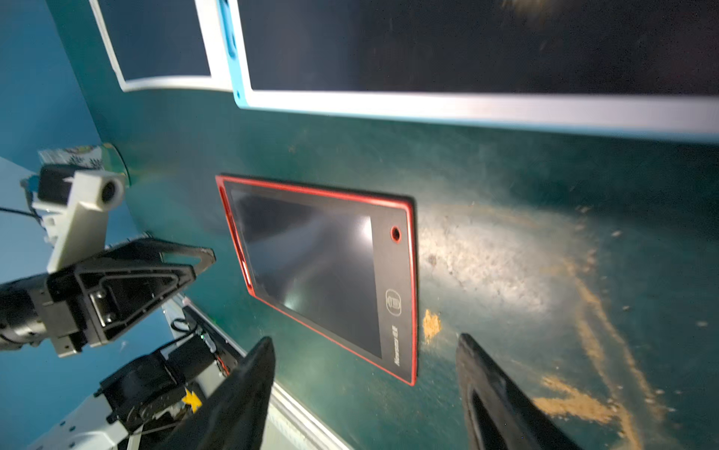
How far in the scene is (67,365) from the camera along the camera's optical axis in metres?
0.555

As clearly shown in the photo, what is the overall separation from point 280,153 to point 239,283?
20.6 centimetres

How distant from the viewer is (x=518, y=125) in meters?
0.109

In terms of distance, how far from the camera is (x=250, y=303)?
0.329 metres

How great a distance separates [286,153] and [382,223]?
0.094 meters

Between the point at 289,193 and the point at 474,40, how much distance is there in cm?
15.6

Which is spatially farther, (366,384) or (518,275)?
(366,384)

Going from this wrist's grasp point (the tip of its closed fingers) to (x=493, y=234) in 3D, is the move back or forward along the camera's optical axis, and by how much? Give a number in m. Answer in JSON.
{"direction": "forward", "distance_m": 0.035}

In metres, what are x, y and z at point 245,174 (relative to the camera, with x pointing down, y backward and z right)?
(-0.035, -0.239, -0.108)

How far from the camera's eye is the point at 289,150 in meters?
0.193

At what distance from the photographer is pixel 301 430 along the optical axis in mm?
378

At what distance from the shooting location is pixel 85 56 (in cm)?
37.5

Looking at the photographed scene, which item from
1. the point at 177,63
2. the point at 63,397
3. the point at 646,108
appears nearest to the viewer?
the point at 646,108

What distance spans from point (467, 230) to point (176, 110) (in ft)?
1.025

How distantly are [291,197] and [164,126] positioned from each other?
0.216 metres

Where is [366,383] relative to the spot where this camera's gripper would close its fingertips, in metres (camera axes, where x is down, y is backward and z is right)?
(0.100, -0.145, 0.006)

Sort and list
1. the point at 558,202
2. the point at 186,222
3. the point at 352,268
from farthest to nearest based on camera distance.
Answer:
the point at 186,222
the point at 352,268
the point at 558,202

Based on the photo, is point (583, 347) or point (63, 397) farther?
point (63, 397)

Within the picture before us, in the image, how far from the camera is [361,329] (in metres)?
0.215

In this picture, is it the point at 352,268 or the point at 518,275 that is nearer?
the point at 518,275

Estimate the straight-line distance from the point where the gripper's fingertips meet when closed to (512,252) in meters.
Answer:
0.090

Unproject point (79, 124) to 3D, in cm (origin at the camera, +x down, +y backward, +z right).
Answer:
(-15.2, -45.7, -50.9)

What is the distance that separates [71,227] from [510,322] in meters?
0.324

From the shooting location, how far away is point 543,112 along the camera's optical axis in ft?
0.337

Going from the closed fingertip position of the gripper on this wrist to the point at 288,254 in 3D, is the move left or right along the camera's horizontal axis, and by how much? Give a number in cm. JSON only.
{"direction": "left", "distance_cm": 6.8}

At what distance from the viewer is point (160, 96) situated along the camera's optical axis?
0.924 feet

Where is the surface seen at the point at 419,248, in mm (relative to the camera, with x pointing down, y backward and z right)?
(19, -157, 37)
